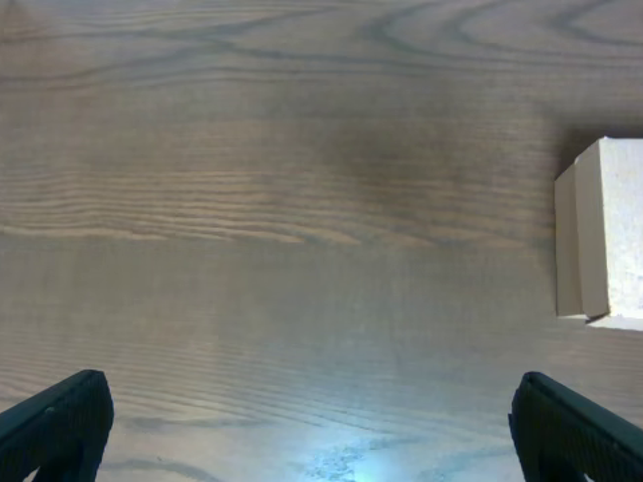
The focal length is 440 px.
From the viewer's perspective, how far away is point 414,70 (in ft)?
1.603

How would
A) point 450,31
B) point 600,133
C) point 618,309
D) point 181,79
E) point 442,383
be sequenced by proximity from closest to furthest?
point 618,309
point 442,383
point 600,133
point 450,31
point 181,79

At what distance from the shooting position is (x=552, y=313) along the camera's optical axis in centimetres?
41.1

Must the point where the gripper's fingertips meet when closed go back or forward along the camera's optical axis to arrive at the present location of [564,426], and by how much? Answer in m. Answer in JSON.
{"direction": "back", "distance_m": 0.017}

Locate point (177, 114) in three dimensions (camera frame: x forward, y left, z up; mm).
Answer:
(522, 176, 154)

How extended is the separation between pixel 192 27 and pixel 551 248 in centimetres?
49.4

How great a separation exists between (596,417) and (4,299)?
0.604 m

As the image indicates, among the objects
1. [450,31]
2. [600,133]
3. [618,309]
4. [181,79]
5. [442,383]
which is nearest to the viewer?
[618,309]

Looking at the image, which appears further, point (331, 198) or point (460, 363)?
point (331, 198)

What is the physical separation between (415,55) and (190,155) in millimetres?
282

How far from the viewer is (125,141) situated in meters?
0.525

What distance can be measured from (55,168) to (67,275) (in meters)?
0.142

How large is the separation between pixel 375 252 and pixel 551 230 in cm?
17.0

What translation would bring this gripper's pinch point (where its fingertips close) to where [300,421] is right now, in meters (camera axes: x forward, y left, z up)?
(0.327, 0.017, -0.142)

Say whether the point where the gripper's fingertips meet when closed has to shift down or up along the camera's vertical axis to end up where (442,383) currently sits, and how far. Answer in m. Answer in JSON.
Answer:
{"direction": "down", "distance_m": 0.100}

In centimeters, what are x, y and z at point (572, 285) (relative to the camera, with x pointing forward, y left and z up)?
(37.7, -21.4, -3.8)

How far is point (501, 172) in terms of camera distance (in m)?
0.448

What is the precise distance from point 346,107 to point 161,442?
408 millimetres

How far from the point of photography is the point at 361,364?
0.426 meters

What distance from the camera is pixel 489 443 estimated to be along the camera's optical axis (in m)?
0.395

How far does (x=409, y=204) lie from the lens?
1.493ft

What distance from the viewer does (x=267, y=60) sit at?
52.0 centimetres

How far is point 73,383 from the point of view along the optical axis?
0.082 m

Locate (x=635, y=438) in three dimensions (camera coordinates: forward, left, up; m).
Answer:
(0.067, -0.048, -0.030)

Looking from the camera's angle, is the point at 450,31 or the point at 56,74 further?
the point at 56,74

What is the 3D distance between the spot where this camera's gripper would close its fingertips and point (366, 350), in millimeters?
344

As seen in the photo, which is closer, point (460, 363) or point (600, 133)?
point (460, 363)
